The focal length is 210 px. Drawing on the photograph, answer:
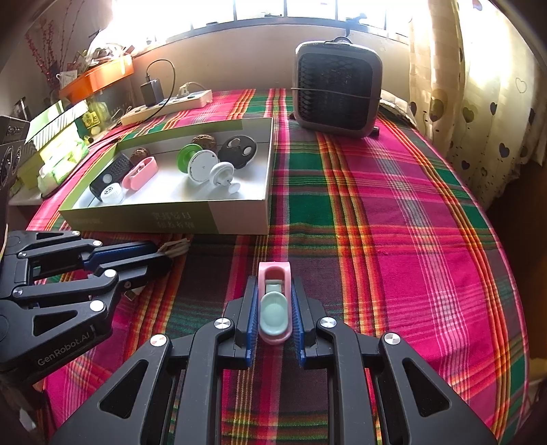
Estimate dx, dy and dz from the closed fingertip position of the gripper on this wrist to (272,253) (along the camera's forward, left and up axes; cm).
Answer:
(1.9, 0.1, 2.0)

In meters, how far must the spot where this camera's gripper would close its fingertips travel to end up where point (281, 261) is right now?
0.022

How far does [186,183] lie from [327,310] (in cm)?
17.7

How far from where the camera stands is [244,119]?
223mm

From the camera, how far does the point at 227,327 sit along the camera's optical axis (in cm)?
7.6

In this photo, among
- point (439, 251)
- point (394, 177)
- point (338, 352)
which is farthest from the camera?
point (394, 177)

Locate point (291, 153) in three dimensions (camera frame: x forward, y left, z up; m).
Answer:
(0.231, -0.022, 0.087)

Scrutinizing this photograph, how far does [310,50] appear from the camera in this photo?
0.603 feet

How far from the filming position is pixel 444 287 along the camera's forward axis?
11.8cm

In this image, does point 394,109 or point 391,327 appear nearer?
point 391,327

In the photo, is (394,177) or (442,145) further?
(442,145)

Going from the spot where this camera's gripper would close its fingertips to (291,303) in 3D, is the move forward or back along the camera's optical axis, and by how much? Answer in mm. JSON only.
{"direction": "back", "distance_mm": 28}

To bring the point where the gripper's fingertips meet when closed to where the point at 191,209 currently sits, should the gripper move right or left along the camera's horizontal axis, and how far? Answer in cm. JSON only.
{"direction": "left", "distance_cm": 5.6}

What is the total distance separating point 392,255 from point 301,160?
139 millimetres

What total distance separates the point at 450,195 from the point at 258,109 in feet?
1.131

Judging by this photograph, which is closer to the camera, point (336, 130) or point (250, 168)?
point (250, 168)

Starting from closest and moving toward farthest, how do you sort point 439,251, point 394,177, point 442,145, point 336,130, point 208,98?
point 439,251 < point 394,177 < point 336,130 < point 442,145 < point 208,98

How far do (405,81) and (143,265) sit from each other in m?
0.717

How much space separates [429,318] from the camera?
10.6 cm

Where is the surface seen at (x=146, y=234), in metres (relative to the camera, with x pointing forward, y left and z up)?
(0.163, 0.112, -0.004)

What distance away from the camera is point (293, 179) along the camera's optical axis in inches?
7.85

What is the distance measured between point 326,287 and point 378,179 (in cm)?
13.7

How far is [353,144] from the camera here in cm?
24.6

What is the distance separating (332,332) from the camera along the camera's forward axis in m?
0.072

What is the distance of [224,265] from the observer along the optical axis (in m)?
0.144

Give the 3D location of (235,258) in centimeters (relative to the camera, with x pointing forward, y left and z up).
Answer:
(14.7, 2.6, -2.1)

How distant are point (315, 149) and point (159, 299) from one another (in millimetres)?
225
